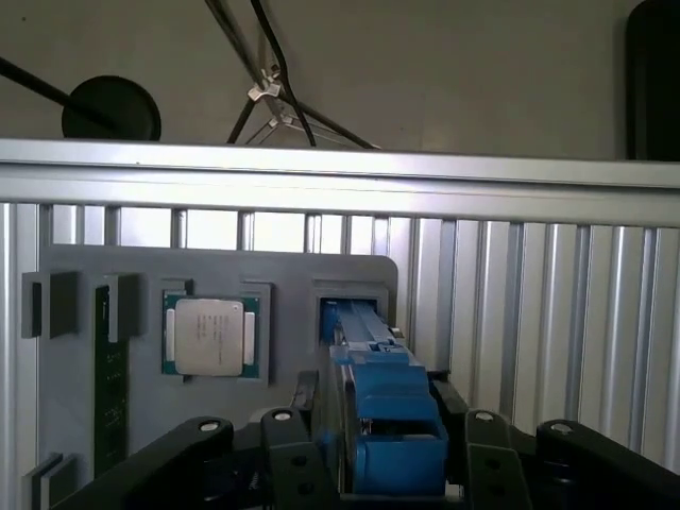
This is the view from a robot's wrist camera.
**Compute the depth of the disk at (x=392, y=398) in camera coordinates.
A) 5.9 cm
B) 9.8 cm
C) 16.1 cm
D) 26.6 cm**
B

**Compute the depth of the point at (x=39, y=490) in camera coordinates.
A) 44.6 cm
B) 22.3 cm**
B

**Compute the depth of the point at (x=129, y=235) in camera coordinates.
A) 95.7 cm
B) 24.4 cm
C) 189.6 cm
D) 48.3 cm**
B

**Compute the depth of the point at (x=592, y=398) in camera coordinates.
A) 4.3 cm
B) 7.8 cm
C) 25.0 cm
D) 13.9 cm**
C

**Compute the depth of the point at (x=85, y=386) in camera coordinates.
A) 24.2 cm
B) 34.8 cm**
A

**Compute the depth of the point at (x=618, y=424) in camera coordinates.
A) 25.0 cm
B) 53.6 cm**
A

